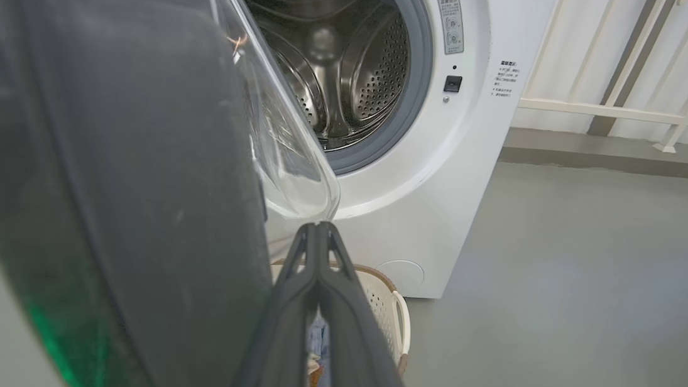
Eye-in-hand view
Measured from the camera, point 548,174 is 124 centimetres away.
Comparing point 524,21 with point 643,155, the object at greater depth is point 643,155.
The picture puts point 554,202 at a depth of 107 centimetres.
